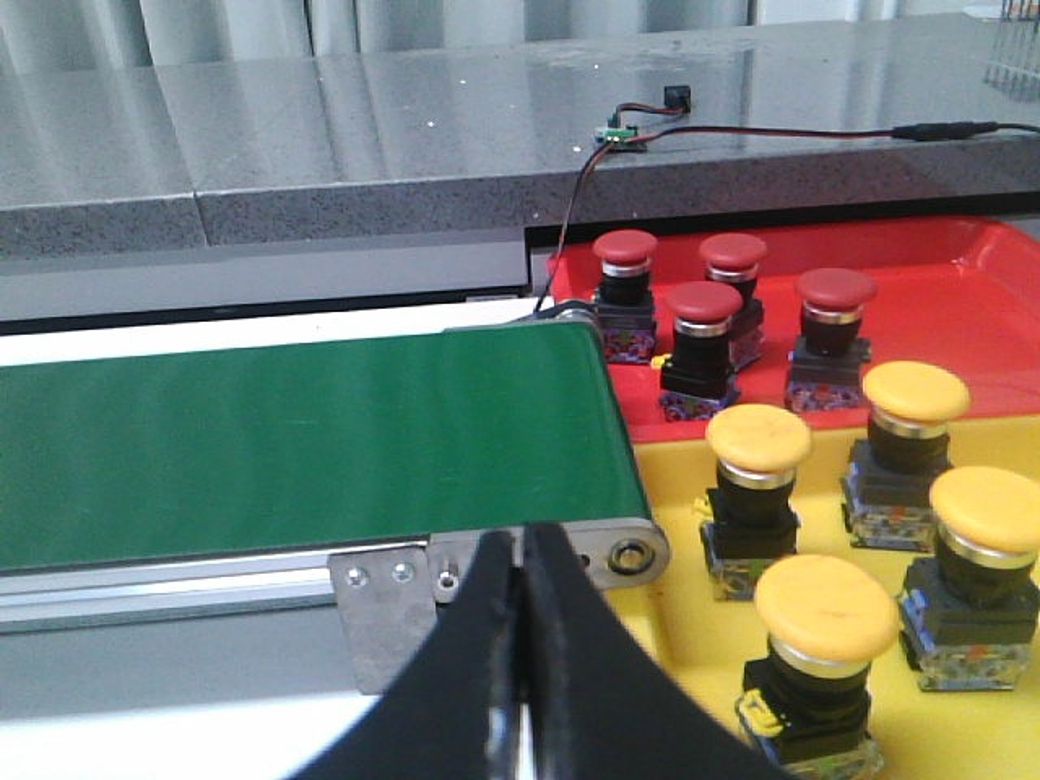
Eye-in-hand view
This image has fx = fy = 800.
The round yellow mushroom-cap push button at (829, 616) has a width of 4 centimeters.
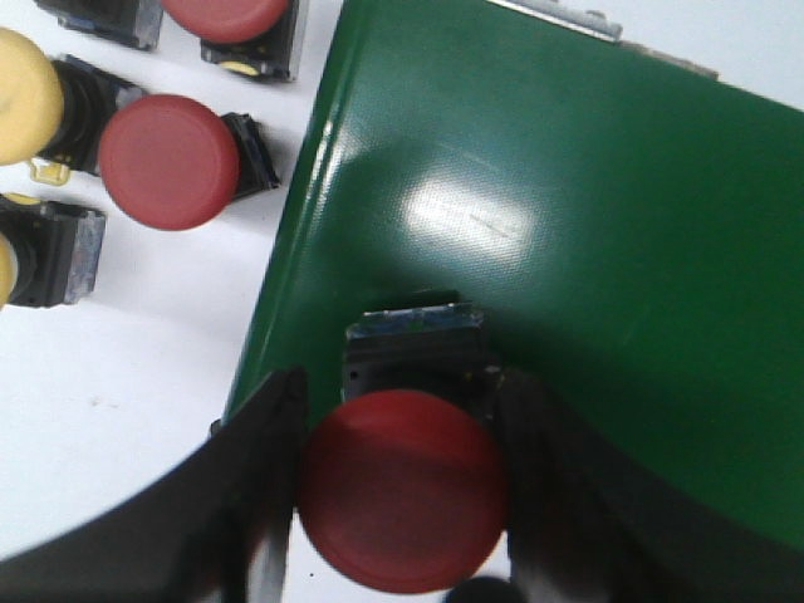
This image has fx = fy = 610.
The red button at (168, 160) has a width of 4 centimeters.
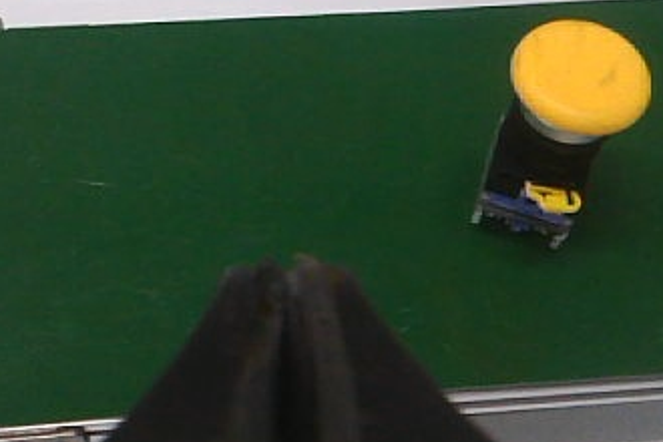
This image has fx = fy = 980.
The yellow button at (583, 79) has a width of 4 centimeters.
